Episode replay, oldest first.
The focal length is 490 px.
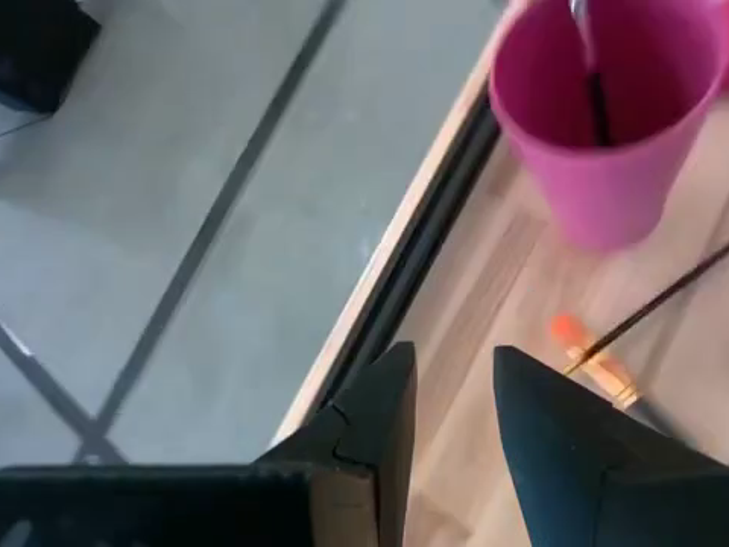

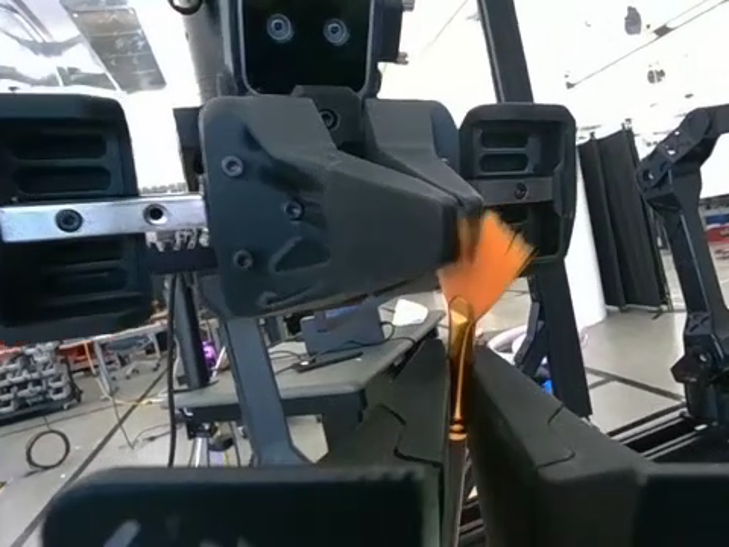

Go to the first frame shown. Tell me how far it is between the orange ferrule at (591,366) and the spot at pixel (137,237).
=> About 176 cm apart.
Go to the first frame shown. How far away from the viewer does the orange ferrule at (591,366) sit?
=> Its depth is about 25 cm.
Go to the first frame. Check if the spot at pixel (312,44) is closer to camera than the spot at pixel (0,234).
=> Yes.
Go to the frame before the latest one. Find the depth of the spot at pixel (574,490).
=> I'd say 6 cm.
